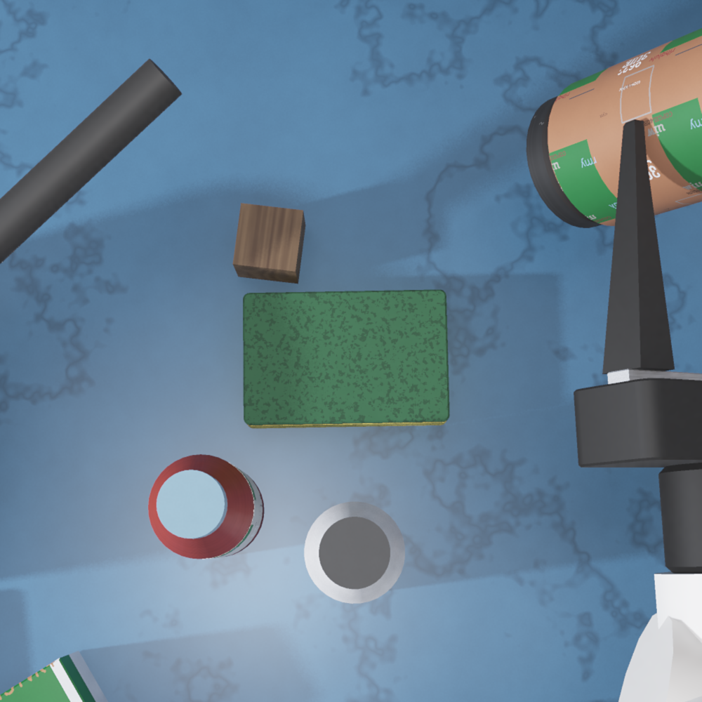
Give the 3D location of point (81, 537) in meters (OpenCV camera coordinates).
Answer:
(-0.142, 0.098, 0.694)

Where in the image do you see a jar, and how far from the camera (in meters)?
[594, 134], 0.602 meters

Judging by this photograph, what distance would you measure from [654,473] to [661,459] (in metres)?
0.18

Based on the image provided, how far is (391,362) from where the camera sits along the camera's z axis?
68.0cm

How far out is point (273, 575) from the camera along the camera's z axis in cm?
69.0

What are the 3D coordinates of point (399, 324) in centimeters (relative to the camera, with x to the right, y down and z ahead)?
(2.5, -1.4, 68.3)

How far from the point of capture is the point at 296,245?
683 millimetres

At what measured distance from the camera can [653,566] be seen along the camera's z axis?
690 mm

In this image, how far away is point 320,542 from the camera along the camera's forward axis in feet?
1.80

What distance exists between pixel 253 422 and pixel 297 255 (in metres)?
0.09

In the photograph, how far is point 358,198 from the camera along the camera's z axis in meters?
0.72

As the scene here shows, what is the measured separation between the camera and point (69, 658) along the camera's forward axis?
658 millimetres

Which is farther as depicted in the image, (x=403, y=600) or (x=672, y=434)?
(x=403, y=600)

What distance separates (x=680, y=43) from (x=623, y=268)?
0.10 meters

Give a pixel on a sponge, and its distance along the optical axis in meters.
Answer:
(345, 359), 0.681 meters

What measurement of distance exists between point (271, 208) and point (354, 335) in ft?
0.26

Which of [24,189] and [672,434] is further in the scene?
[24,189]

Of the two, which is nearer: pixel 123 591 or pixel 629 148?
pixel 629 148

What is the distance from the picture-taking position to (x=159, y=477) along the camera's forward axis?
61.5 cm
